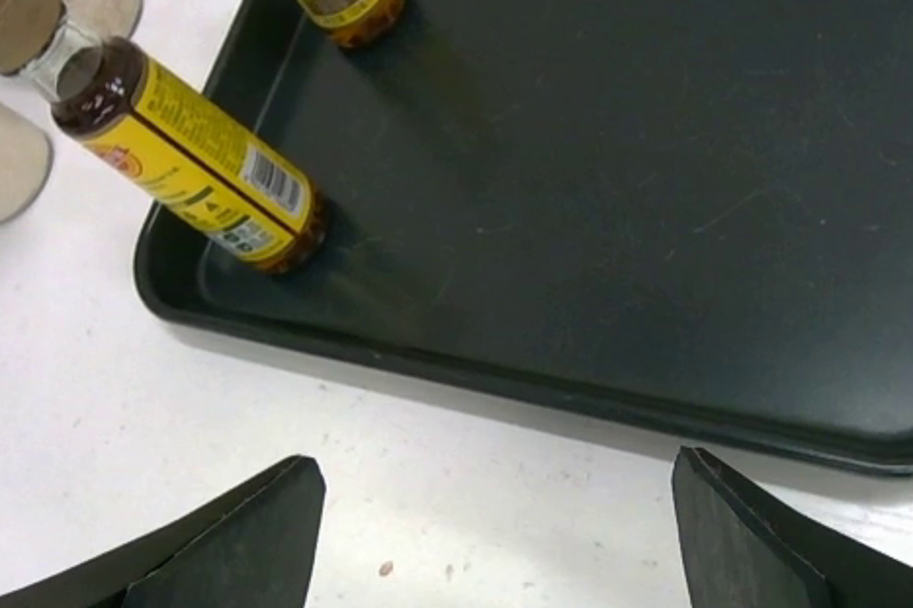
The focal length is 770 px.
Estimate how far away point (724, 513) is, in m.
0.112
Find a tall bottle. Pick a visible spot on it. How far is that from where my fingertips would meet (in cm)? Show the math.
Where the fingertips would meet: pixel (495, 470), depth ≈ 14.9 cm
Tall bottle: pixel (120, 104), depth ≈ 24.0 cm
Forward = object depth - fingertip depth = 24.0 - 14.9 = 9.1 cm
Right of the fingertips ≈ -12.2 cm
Down from the fingertips ≈ -10.3 cm
Total distance = √(forward² + right² + down²) = √(9.1² + (-12.2)² + (-10.3)²) = 18.4 cm
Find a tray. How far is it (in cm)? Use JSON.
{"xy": [716, 169], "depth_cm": 27.3}
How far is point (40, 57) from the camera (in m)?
0.220
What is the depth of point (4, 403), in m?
0.374
